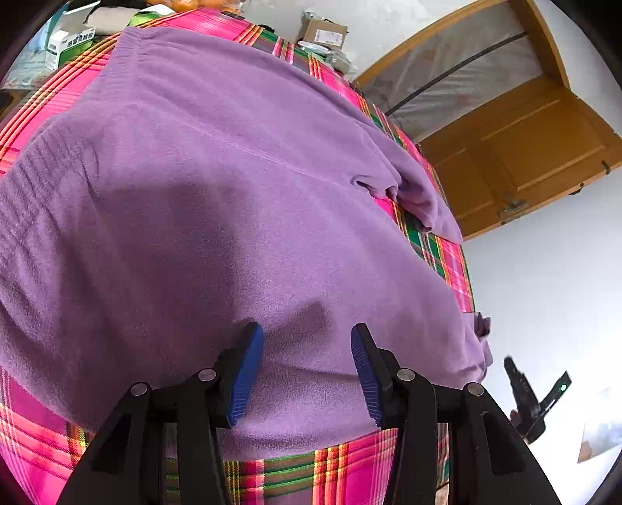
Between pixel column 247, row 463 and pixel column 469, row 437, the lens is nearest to pixel column 469, row 437.
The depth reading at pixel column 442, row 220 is 32.8cm.
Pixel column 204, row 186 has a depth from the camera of 12.5cm.
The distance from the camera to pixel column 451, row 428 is 6.0cm.
